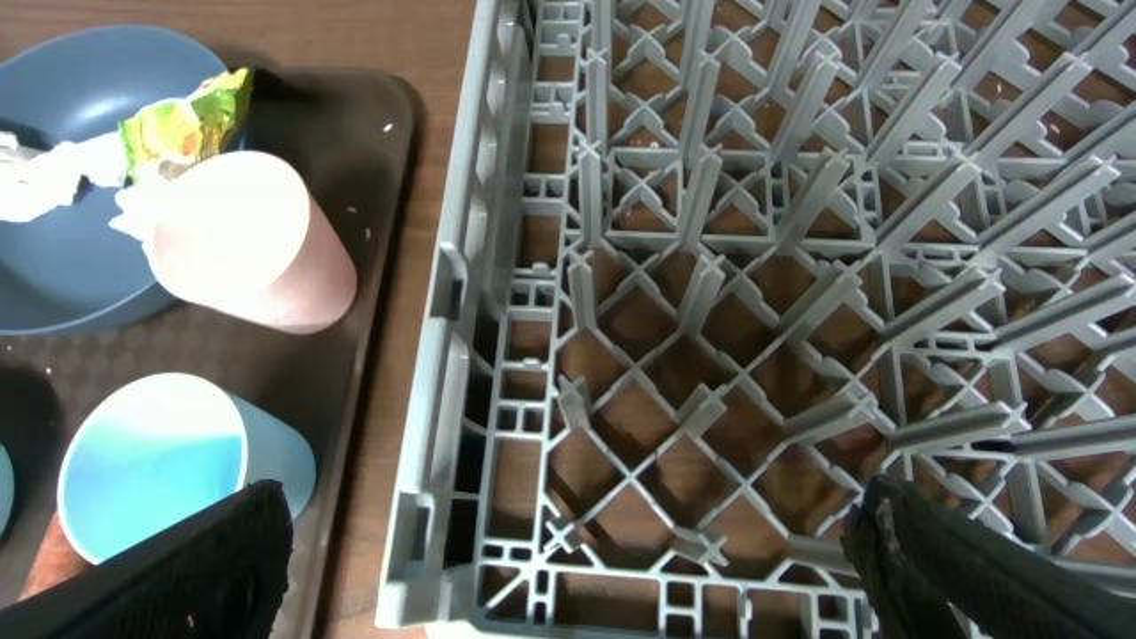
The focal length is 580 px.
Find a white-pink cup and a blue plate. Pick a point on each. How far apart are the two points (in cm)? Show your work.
White-pink cup: at (245, 254), depth ≈ 27.9 cm
Blue plate: at (80, 82), depth ≈ 36.9 cm
Gap in the image plane ≈ 19.9 cm
Depth gap = 36.9 - 27.9 = 9.0 cm
Distance = √(gap in the image plane² + depth gap²) = √(19.9² + 9.0²) = 21.8 cm
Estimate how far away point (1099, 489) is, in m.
0.270
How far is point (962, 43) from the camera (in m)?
0.352
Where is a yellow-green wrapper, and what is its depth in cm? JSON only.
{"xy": [180, 132], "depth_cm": 34.1}
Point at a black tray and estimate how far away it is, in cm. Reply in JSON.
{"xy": [332, 116], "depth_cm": 38.0}
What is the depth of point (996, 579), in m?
0.065
